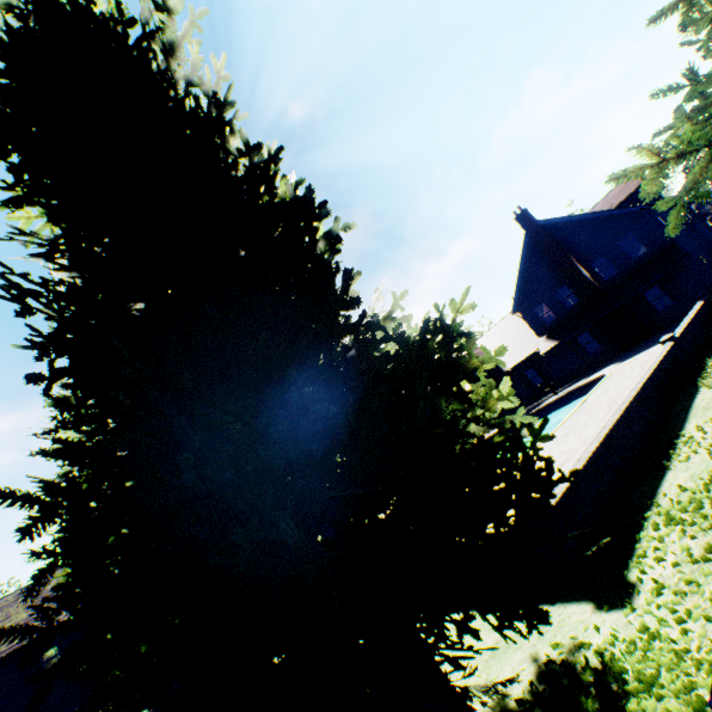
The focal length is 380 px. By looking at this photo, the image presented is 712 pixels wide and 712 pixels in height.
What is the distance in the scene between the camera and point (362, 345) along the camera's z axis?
14.6 feet

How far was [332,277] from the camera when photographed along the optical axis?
4767 mm

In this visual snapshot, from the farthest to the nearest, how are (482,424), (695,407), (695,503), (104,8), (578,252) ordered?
(578,252) > (695,407) > (104,8) > (695,503) > (482,424)

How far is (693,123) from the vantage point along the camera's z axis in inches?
100

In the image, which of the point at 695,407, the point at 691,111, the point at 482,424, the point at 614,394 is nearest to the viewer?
the point at 691,111

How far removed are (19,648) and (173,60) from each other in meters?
37.1

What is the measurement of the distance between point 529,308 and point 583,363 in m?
5.63

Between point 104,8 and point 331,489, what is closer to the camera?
point 331,489

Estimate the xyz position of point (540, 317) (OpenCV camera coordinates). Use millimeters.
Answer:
(14276, -3004, 29482)

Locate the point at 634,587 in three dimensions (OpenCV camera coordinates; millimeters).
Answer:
(3337, 2772, 4562)

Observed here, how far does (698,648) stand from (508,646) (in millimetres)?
2304

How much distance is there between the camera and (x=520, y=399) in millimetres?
32619

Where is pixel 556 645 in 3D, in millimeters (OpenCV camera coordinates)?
(2323, 3373, 4444)

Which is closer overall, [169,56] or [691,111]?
[691,111]

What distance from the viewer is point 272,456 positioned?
11.6 feet

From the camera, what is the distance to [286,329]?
4.16 metres

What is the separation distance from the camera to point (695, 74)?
2170 mm

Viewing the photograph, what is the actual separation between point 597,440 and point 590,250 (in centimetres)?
2330

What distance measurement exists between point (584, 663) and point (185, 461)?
449 centimetres

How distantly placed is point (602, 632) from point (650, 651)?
26.2 inches

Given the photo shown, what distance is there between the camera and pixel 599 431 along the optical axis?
25.7 ft

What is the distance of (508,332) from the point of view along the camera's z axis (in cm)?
3505

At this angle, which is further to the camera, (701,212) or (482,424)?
(701,212)
